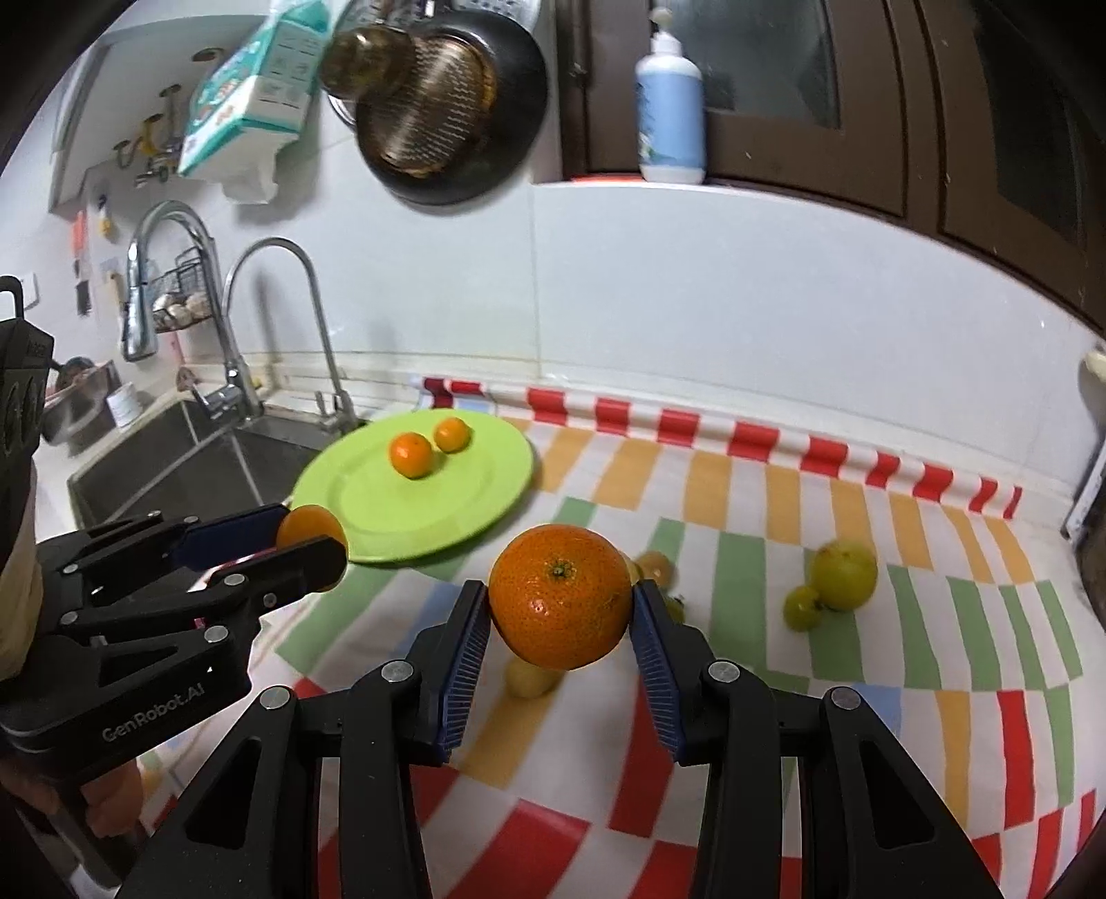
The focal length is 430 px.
| the bigger orange at (558, 585) breadth | 3.8 cm. |
| spatial distance the small orange at (408, 451) to the bigger orange at (558, 585) | 28.4 cm. |
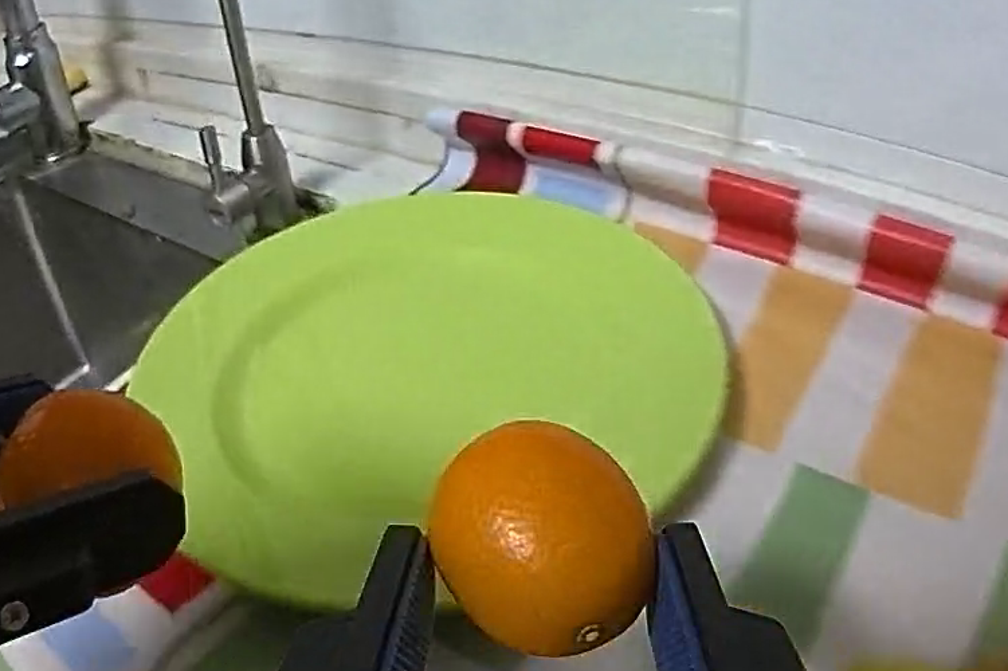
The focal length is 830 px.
| the small orange at (538, 530) breadth | 3.0 cm. |
| spatial distance the small orange at (538, 530) to the green plate at (329, 367) | 21.9 cm. |
